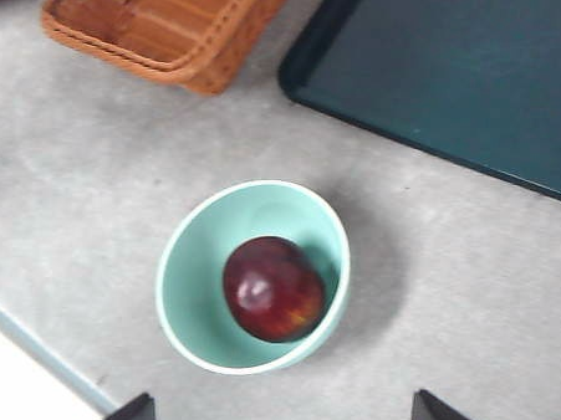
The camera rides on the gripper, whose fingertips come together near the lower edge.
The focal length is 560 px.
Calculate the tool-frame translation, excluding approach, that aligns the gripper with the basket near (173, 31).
Left: 93 mm, then up: 93 mm.
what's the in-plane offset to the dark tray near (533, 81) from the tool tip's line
Right: 161 mm, then up: 58 mm.
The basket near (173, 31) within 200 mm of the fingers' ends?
Nope.
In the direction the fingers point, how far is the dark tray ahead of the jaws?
277 mm.
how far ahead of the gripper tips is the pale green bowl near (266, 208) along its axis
249 mm.
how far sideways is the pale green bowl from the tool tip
Left: 10 mm.
